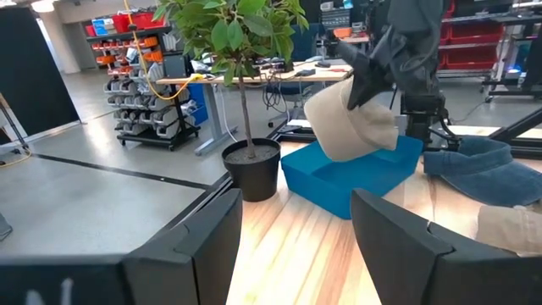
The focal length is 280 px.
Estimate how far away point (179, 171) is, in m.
2.717
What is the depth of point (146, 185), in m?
2.529
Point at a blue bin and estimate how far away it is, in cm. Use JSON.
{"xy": [356, 173], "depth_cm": 61.8}
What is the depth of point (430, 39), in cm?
40.7
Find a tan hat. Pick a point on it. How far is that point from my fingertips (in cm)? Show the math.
Where the fingertips would meet: pixel (298, 203), depth ~ 11.0 cm
Tan hat: pixel (351, 123), depth ~ 47.4 cm
Forward = object depth - fingertip depth = 47.4 - 11.0 = 36.4 cm
Right of the fingertips ~ 12.6 cm
Down from the fingertips ~ -7.4 cm
Total distance = sqrt(forward**2 + right**2 + down**2) = sqrt(36.4**2 + 12.6**2 + (-7.4)**2) = 39.2 cm
